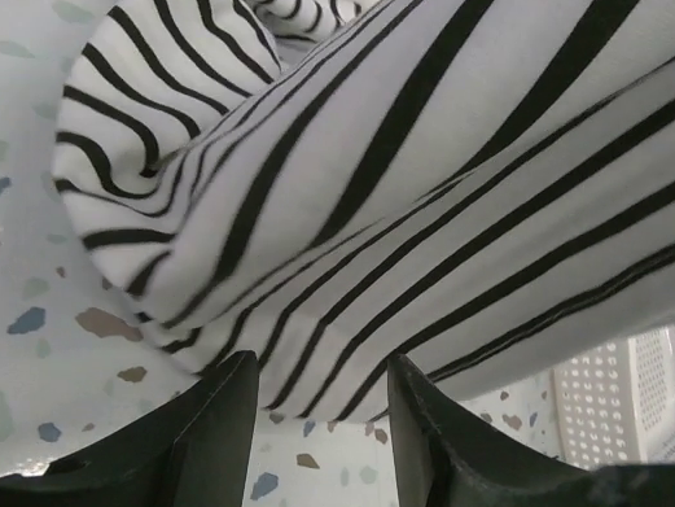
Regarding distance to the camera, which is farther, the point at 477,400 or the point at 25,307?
the point at 477,400

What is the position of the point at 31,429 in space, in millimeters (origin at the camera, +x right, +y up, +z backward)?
(-131, -76, -214)

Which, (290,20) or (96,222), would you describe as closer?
(96,222)

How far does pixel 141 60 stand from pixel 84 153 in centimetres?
4.4

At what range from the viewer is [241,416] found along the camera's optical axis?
0.12m

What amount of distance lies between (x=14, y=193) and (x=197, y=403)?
17.6 cm

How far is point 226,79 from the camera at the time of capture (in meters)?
0.22

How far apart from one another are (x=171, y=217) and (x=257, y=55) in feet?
0.28

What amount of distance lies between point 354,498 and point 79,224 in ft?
0.77

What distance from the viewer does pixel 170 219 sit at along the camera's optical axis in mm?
204

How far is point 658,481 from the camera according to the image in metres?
0.03

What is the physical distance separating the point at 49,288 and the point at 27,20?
123 mm

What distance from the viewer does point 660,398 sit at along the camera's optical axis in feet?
2.07

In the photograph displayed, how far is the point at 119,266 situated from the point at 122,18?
3.66 inches

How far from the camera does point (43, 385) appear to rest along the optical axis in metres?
0.22

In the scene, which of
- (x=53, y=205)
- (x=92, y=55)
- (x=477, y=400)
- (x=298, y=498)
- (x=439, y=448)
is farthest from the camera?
(x=477, y=400)

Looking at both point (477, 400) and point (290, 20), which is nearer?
point (290, 20)

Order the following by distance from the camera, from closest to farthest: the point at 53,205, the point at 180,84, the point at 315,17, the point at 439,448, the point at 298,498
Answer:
the point at 439,448
the point at 180,84
the point at 53,205
the point at 315,17
the point at 298,498

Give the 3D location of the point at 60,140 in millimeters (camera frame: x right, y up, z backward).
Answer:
(-99, 40, -184)

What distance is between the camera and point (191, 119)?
8.37 inches

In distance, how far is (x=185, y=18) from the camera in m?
0.21

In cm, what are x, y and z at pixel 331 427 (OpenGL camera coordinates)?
(-0.4, -10.9, -31.1)

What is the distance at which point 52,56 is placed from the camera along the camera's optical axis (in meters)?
0.24
